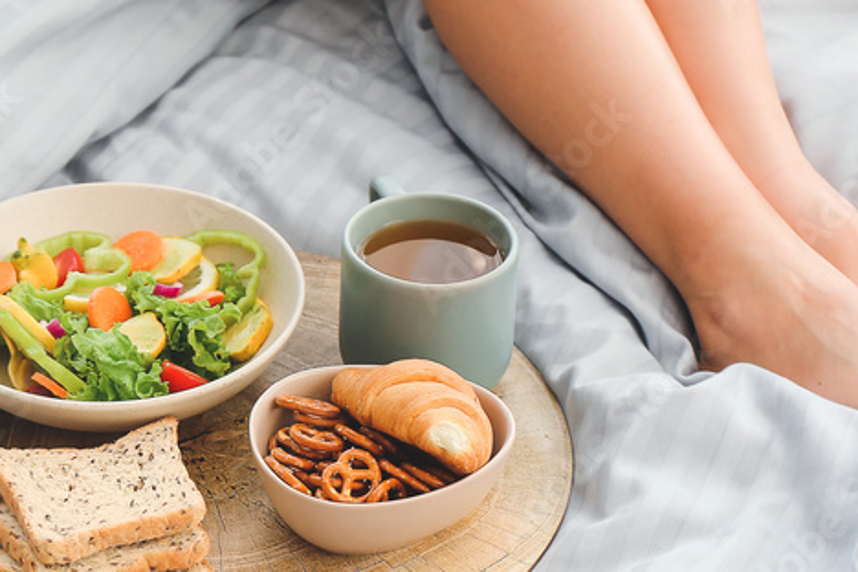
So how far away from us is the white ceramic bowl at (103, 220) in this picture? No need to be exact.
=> 105 centimetres
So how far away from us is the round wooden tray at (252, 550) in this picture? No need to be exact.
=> 91 centimetres
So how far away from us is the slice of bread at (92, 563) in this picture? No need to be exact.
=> 87 centimetres
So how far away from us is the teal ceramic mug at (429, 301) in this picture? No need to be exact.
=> 93 centimetres
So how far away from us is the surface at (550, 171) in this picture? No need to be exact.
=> 114 centimetres
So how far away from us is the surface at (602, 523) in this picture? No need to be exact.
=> 93 centimetres
